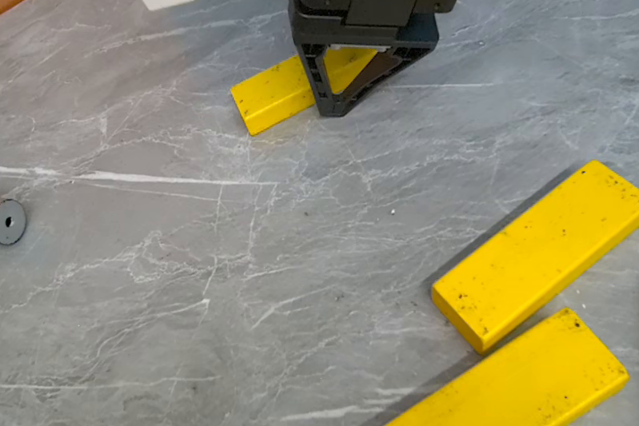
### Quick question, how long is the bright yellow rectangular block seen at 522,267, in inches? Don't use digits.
Four inches.

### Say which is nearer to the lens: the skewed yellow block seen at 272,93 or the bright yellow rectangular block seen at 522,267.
The bright yellow rectangular block.

